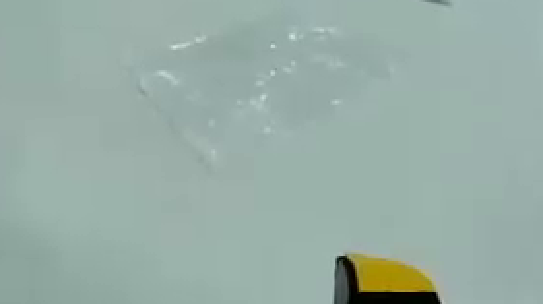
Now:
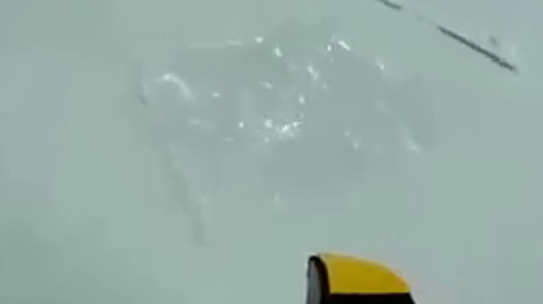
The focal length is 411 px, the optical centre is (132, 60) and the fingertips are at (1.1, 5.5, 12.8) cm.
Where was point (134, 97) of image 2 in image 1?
[135, 93]
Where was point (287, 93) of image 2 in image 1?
[261, 68]
